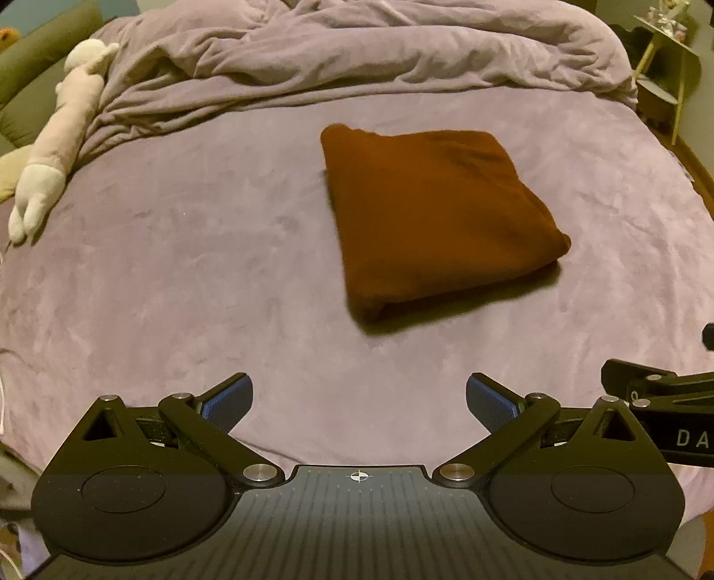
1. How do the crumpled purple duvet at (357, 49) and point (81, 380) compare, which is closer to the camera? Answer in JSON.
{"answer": "point (81, 380)"}
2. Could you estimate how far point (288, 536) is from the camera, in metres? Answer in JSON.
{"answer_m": 0.044}
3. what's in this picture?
A wrist-camera view of a two-finger gripper facing a bed, with a soft rust-brown fabric item in the middle, bunched bedding behind it and a long plush toy at the left.
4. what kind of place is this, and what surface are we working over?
It looks like a bedroom, and the surface is a bed with a soft mauve cover.
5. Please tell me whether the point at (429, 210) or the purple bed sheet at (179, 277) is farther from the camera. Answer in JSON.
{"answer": "purple bed sheet"}
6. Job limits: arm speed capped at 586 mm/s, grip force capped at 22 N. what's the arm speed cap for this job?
586 mm/s
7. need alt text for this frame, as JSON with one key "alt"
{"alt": "Gripper camera view of a brown cushion-like fabric item lying on a mauve bed"}
